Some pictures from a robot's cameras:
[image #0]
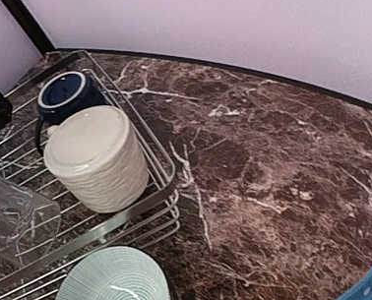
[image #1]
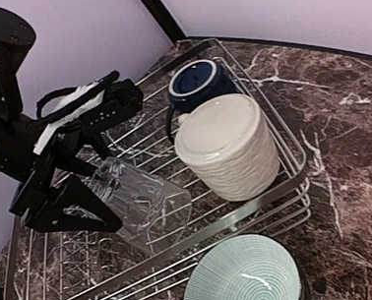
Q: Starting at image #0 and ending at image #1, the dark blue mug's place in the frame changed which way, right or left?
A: right
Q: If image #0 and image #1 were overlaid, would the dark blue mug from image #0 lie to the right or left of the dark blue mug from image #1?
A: left
